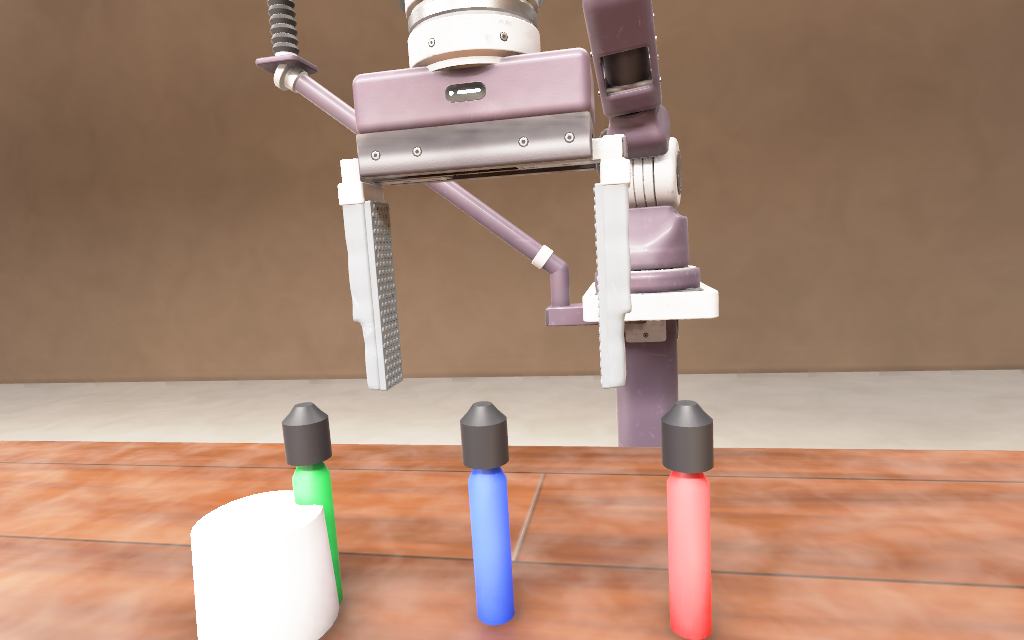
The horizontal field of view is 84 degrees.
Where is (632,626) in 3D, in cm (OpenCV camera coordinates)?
(6.1, 15.5, 29.0)

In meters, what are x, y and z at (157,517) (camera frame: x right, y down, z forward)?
(-0.277, 0.155, 0.449)

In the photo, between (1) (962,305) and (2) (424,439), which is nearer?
(2) (424,439)

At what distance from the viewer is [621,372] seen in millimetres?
276

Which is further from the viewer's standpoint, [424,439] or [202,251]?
[202,251]

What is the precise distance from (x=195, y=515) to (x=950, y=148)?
4.889m

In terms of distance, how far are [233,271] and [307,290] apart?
2.359 feet

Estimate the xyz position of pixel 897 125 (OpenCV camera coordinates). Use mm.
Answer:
(2639, -1332, 3926)

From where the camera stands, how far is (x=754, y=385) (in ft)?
13.036

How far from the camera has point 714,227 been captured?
13.901ft

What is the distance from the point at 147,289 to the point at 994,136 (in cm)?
675.8

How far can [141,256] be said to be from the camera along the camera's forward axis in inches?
204.43

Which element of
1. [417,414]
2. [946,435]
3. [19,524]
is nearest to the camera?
[19,524]

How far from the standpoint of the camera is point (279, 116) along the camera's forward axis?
187.53 inches

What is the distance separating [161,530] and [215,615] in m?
0.191

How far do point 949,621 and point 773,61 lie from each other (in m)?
4.519

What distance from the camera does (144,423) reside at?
391.6cm

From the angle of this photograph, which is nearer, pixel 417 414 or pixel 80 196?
pixel 417 414

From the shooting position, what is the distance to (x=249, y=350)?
5.112 m

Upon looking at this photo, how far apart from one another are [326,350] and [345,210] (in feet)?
16.179

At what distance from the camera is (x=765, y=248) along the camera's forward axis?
419.0 centimetres

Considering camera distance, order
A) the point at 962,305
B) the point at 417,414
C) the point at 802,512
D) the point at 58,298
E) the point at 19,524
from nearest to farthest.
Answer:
the point at 802,512 < the point at 19,524 < the point at 417,414 < the point at 962,305 < the point at 58,298

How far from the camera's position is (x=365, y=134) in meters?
0.271
